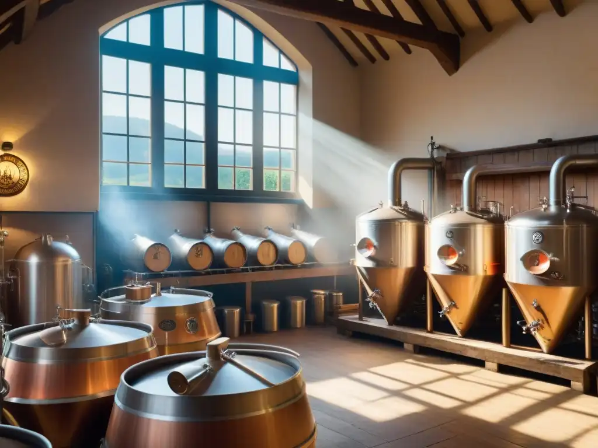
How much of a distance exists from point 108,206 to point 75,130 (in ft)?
3.76

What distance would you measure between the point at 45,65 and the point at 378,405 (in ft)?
19.3

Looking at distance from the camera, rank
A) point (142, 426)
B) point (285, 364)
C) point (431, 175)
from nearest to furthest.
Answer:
point (142, 426), point (285, 364), point (431, 175)

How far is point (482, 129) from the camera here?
802cm

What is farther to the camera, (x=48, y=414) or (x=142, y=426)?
(x=48, y=414)

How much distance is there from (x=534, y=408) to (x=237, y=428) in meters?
3.66

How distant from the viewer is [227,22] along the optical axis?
30.0ft

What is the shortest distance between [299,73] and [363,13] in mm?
2548

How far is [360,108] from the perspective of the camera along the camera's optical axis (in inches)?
407

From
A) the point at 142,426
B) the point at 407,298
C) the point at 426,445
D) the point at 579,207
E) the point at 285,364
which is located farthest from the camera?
the point at 407,298

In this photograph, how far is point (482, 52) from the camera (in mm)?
8047

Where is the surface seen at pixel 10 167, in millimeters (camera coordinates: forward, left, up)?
(6824, 3554, 702)

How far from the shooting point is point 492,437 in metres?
4.02

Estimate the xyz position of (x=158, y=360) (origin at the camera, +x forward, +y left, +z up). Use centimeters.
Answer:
(233, 59, -58)

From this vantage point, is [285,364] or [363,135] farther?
[363,135]

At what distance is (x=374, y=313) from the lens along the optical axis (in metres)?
8.38

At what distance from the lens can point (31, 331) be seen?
3.06m

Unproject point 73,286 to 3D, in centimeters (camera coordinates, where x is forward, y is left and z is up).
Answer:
(612, 250, -69)

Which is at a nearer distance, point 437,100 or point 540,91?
point 540,91

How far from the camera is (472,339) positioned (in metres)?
6.32

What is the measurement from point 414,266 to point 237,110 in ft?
13.9

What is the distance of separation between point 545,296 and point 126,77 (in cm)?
639

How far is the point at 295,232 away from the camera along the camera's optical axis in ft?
29.6
